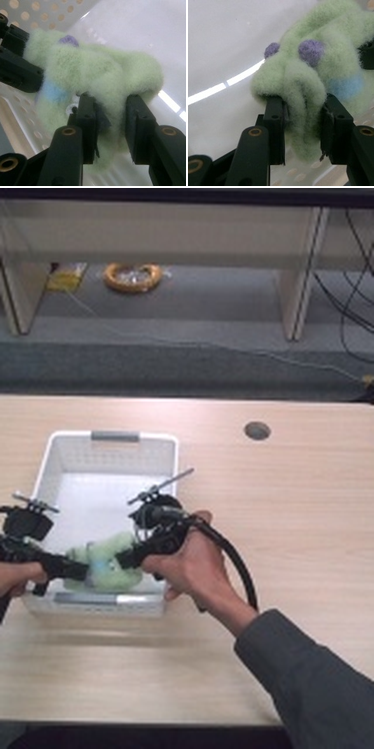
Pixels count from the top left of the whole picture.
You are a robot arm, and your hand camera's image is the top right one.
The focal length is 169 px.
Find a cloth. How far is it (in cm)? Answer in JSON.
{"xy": [316, 73], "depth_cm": 9.4}
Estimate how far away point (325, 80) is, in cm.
9.5
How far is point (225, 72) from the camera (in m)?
0.152
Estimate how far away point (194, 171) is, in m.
0.052
